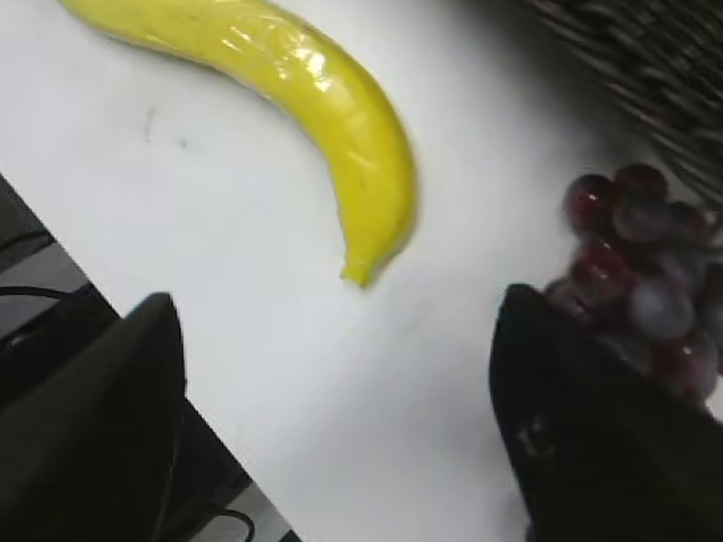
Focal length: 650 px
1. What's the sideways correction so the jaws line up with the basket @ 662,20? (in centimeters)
The lateral shift required before the jaws line up with the basket @ 662,20 is 12.0 cm right.
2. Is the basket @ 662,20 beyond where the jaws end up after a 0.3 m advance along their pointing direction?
Nope
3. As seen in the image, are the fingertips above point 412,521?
Yep.
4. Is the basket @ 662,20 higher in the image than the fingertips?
Yep.
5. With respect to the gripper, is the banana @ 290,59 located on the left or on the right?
Horizontally, the banana @ 290,59 is offset from the gripper to the left.
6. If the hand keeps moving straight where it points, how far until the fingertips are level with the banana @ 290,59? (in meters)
Only counting the approach direction, the banana @ 290,59 is forward of the fingertip plane by 0.142 m.
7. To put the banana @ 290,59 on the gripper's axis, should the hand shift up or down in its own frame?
To aim directly at the banana @ 290,59, the end effector must shift, in its own frame, up.
